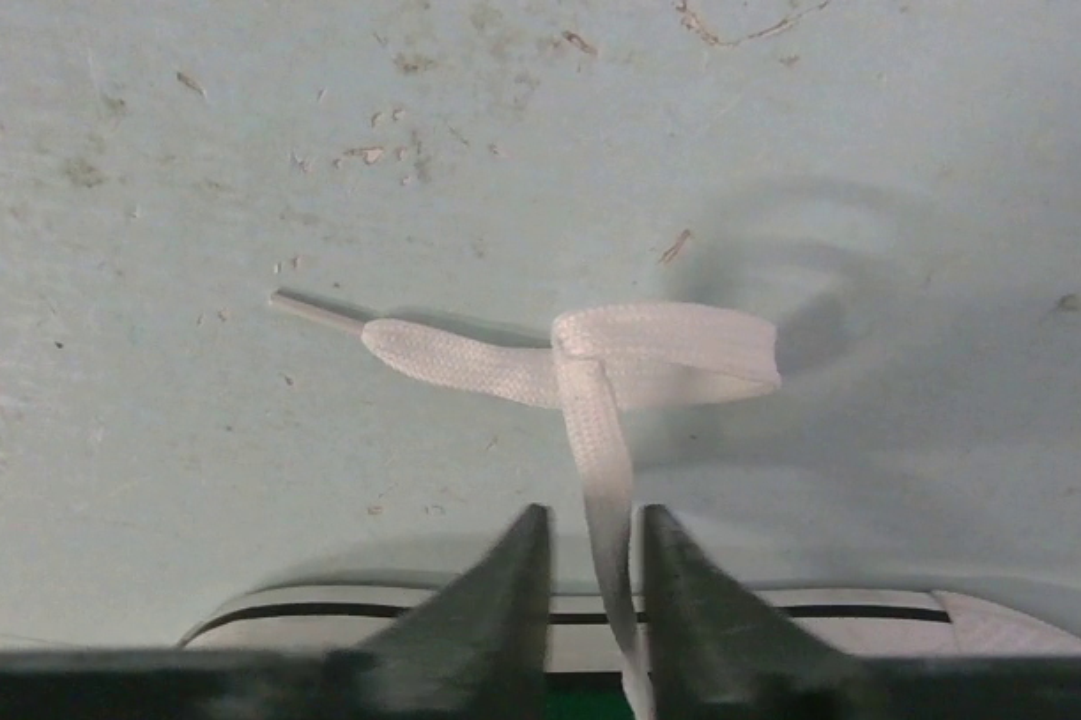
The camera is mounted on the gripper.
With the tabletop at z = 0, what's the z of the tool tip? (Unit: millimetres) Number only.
15
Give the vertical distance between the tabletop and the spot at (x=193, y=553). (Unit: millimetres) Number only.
0
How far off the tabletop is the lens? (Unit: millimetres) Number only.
135
